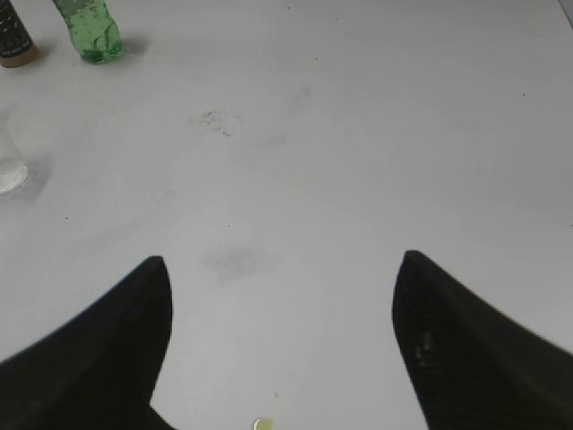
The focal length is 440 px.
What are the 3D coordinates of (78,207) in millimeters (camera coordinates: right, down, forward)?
(-201, 8, 424)

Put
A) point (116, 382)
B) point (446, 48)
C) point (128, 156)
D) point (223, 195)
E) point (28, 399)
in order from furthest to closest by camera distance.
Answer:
1. point (446, 48)
2. point (128, 156)
3. point (223, 195)
4. point (116, 382)
5. point (28, 399)

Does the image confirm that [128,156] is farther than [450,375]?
Yes

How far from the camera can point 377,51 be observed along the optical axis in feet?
1.794

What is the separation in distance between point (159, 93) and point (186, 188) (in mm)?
159

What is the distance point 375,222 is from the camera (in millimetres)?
390

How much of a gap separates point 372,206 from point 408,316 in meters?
0.295

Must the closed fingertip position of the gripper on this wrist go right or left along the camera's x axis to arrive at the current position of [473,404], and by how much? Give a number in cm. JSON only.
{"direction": "right", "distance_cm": 3.5}

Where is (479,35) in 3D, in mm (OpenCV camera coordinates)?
(237, -203, 551)

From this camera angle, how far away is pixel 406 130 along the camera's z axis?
459 millimetres

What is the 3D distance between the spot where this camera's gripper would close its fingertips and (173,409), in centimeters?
23.6

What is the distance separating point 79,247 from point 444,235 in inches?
12.65

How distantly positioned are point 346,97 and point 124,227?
27.5 cm

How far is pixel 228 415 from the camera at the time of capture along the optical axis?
304 mm

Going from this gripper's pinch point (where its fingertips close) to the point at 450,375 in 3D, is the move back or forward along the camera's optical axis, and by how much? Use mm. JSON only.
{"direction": "back", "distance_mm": 30}

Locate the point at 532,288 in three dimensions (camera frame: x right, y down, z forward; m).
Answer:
(0.189, 0.070, 0.344)

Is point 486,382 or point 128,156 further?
point 128,156

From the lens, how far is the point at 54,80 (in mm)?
555

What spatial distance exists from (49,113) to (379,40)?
408mm

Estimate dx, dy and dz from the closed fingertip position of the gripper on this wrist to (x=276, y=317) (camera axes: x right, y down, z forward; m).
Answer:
(-0.008, 0.067, 0.222)

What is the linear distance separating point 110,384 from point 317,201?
1.106 feet

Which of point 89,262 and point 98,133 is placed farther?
point 98,133

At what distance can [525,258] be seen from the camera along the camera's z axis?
361 millimetres

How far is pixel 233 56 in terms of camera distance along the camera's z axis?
0.561m

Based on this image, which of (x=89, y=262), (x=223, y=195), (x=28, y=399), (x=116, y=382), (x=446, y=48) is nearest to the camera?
(x=28, y=399)

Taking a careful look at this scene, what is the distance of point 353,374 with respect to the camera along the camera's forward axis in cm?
31.4

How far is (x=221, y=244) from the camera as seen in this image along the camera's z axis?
38.7cm
